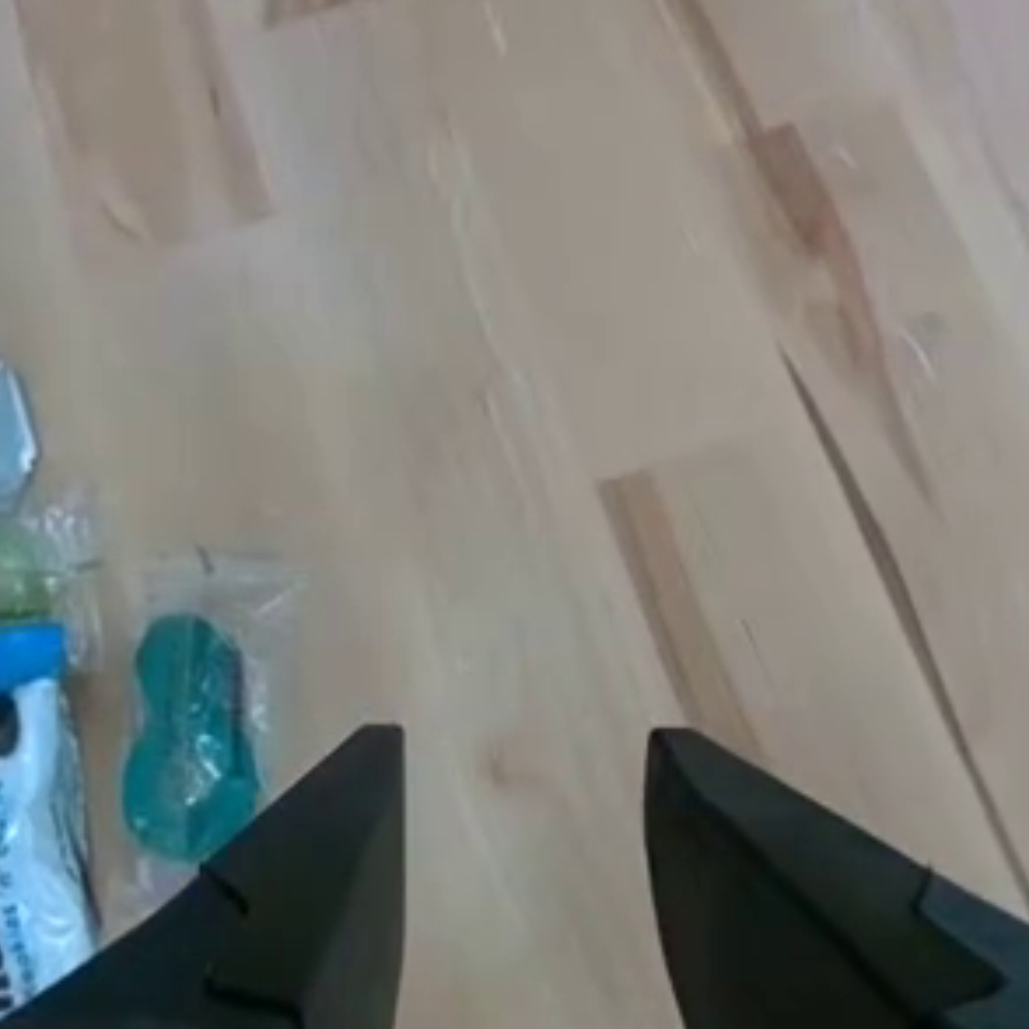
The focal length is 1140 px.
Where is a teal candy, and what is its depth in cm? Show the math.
Pixel: (190, 764)
Opposite edges: (138, 740), (250, 740)
Apparent span = 250 - 138 = 112 px
Physical span ≈ 2.0 cm
Distance = focal length × physical span / apparent span = 1140 × 2.0 / 112 = 20.4 cm
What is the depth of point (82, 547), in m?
0.220
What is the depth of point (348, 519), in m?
0.220
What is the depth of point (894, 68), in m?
0.238
